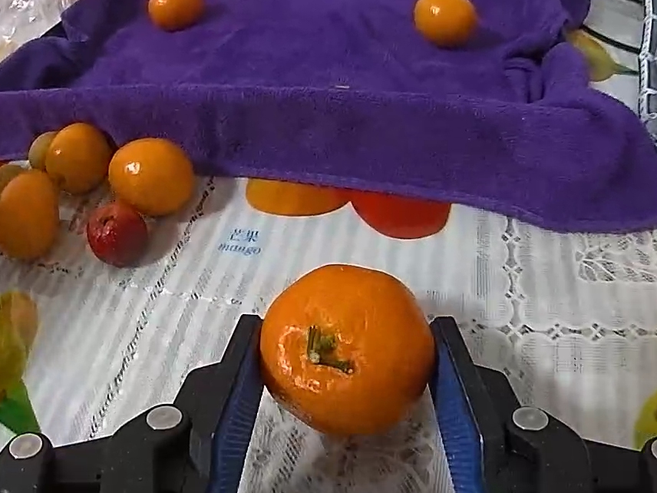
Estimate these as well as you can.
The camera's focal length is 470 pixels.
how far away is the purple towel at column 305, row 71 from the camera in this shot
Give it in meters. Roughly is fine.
The distance between the lens and the purple towel at column 305, row 71 is 0.24 m.
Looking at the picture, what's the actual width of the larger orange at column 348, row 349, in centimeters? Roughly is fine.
A gripper closing on the larger orange at column 348, row 349 needs an opening of about 4 cm.
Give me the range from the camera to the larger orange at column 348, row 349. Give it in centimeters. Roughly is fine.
The larger orange at column 348, row 349 appears at a camera distance of 10 cm.
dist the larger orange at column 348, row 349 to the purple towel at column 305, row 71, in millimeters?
A string stretched from the larger orange at column 348, row 349 to the purple towel at column 305, row 71 would measure 179 mm.
